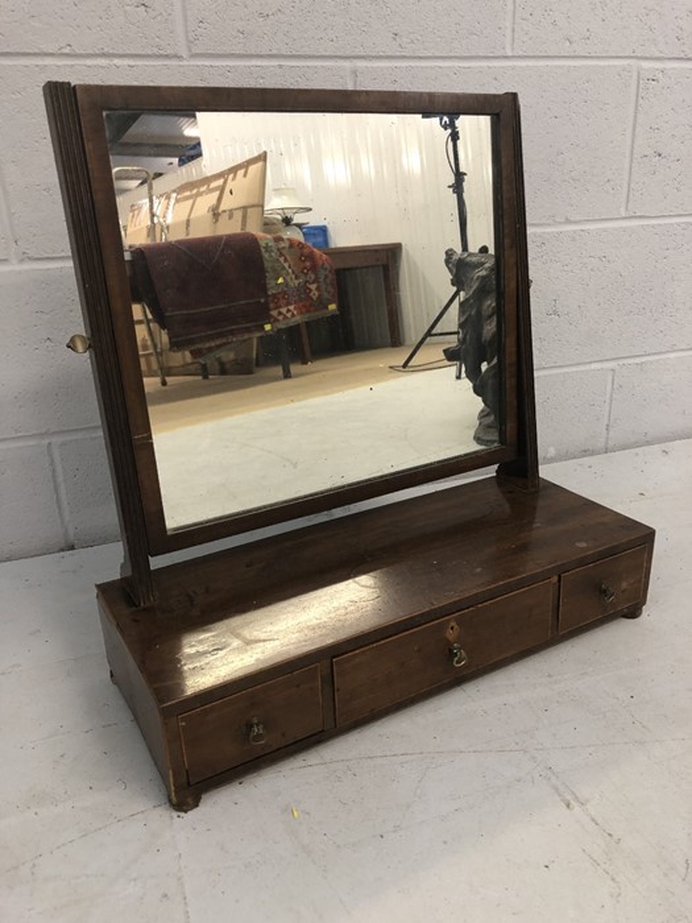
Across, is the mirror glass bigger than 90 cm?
No.
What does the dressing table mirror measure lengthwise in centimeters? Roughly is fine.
Looks like 59 cm.
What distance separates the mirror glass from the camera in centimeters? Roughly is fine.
Somewhere near 97 cm.
